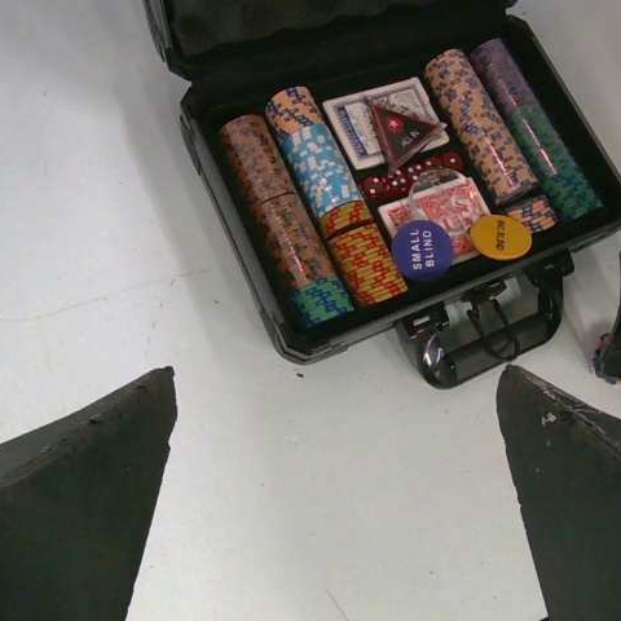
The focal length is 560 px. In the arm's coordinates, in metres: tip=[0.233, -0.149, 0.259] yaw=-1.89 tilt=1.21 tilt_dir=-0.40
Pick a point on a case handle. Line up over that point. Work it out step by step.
Case handle: at (448, 368)
Spot straight below the gripper: (259, 456)
Error right in the picture ~ 0.134 m
Error up in the picture ~ 0.064 m
Picture right, in the arm's axes = (cos(yaw), sin(yaw)) = (cos(-1.89), sin(-1.89)) = (-0.314, -0.949)
Picture up, in the arm's axes = (-sin(yaw), cos(yaw)) = (0.949, -0.314)
Move = error right * picture right + error up * picture up = 0.134 * (-0.314, -0.949) + 0.064 * (0.949, -0.314) = (0.019, -0.147) m
Target = tip + move = (0.233, -0.149) + (0.019, -0.147) = (0.252, -0.296) m
Distance to move = sqrt(0.019**2 + (-0.147)**2) = 0.148 m
Lined up to begin with (within 0.02 m)? 0.148 >= 0.02, so no
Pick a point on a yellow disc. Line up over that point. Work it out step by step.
Yellow disc: at (502, 238)
Spot straight below the gripper: (259, 456)
Error right in the picture ~ 0.177 m
Error up in the picture ~ 0.164 m
Picture right, in the arm's axes = (cos(yaw), sin(yaw)) = (cos(-1.89), sin(-1.89)) = (-0.314, -0.949)
Picture up, in the arm's axes = (-sin(yaw), cos(yaw)) = (0.949, -0.314)
Move = error right * picture right + error up * picture up = 0.177 * (-0.314, -0.949) + 0.164 * (0.949, -0.314) = (0.100, -0.219) m
Target = tip + move = (0.233, -0.149) + (0.100, -0.219) = (0.333, -0.368) m
Distance to move = sqrt(0.100**2 + (-0.219)**2) = 0.241 m
Lined up to begin with (within 0.02 m)? 0.241 >= 0.02, so no
